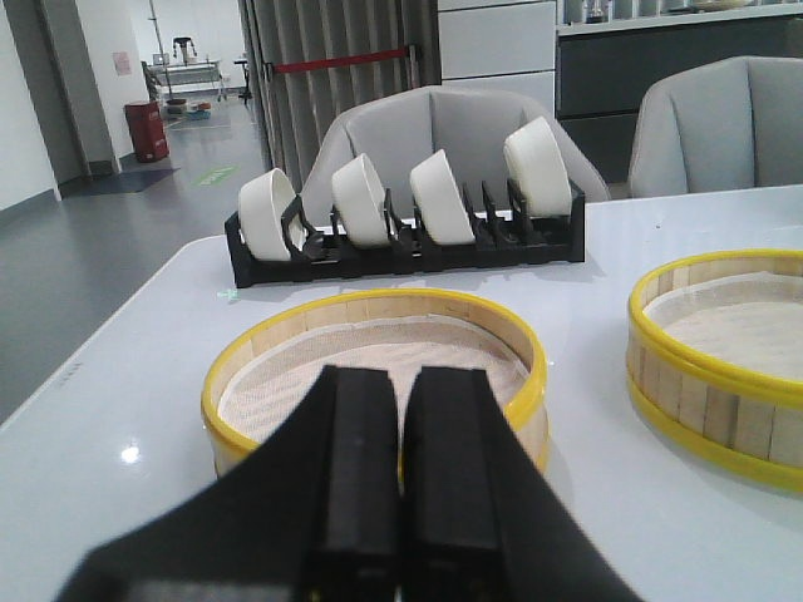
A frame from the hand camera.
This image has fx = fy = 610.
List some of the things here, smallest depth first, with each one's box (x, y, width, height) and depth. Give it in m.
round yellow-rimmed tray: [626, 250, 177, 242], 0.359 m
round yellow-rimmed tray: [202, 288, 346, 186], 0.461 m
white cup: [410, 149, 66, 97], 0.680 m
white cup: [503, 117, 69, 100], 0.680 m
white cup: [238, 168, 68, 93], 0.697 m
white cup: [331, 153, 59, 95], 0.698 m
black dish rack: [225, 179, 361, 109], 0.721 m
gray chair: [301, 87, 309, 137], 1.039 m
gray chair: [629, 56, 174, 142], 1.044 m

